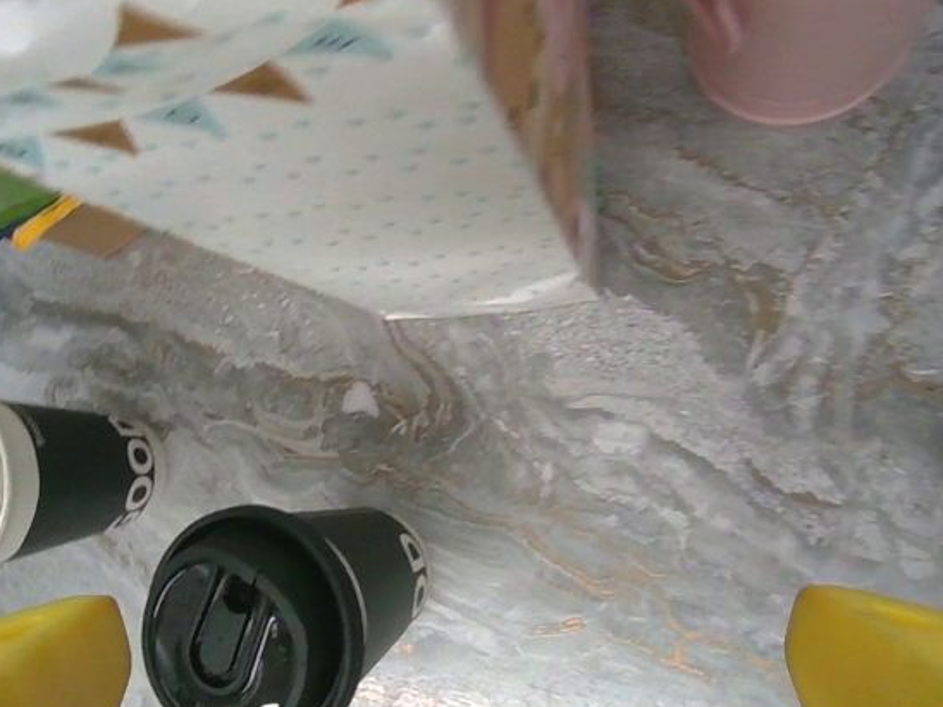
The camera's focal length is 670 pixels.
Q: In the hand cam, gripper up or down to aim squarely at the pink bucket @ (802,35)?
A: Up, toward the pink bucket @ (802,35).
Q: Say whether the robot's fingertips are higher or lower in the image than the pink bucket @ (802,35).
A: In the image, the robot's fingertips appear lower than the pink bucket @ (802,35).
